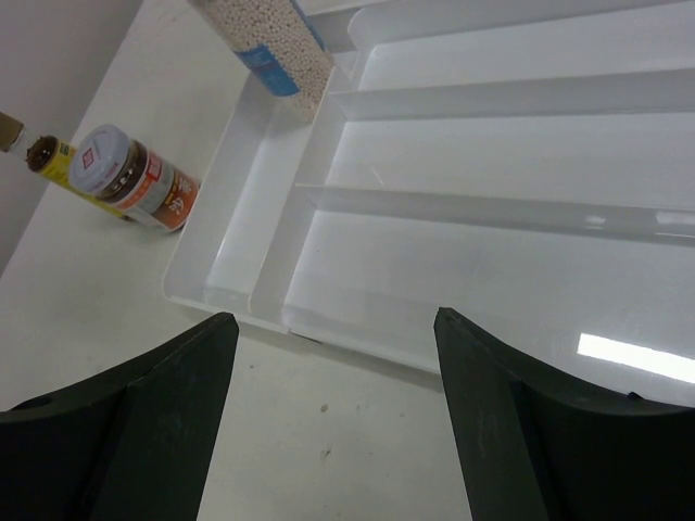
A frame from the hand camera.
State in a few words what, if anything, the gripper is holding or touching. Nothing; it looks empty
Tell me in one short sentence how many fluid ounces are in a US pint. There are 16 US fluid ounces in a US pint.
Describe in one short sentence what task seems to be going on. The gripper seems to be moving containers into or out of a divided white tray.
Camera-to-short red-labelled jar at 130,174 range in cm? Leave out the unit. 35.1
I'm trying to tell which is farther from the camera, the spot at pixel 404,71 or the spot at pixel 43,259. spot at pixel 43,259
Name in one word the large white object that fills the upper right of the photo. Tray
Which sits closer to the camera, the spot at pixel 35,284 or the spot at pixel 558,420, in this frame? spot at pixel 558,420
